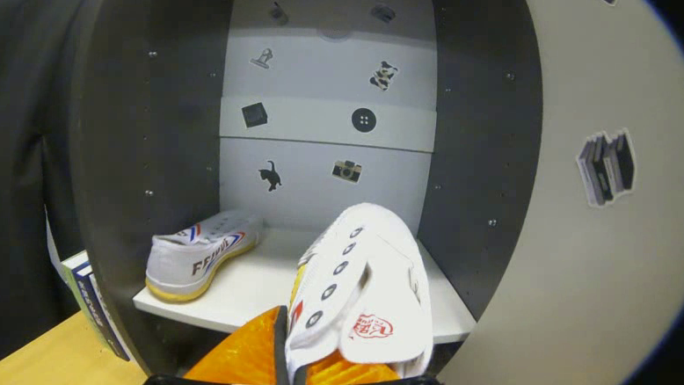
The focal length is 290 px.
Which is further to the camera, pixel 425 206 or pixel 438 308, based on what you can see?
pixel 425 206

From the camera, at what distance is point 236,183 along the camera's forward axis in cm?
46.4

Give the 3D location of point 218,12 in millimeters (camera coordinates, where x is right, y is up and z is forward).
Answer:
(-178, 326, 336)

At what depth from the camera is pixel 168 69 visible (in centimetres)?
25.2

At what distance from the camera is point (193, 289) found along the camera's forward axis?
23.8cm

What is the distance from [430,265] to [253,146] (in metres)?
0.347

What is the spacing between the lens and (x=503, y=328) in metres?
0.196

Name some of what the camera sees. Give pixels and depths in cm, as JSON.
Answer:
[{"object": "shoe cabinet", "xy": [149, 131], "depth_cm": 24.2}, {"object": "white shoe", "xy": [199, 257], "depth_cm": 25.1}]

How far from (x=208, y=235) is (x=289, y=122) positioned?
0.238 m

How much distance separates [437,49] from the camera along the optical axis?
1.354 feet

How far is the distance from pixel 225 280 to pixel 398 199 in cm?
31.4

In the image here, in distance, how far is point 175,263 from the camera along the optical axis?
228mm

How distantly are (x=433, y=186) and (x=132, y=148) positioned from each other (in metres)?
0.416

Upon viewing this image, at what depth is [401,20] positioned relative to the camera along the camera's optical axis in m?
0.404

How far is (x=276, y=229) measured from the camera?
0.466 metres

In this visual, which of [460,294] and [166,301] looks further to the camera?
[460,294]

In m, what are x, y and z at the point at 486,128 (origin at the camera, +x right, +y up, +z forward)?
(0.164, 0.080, 0.287)
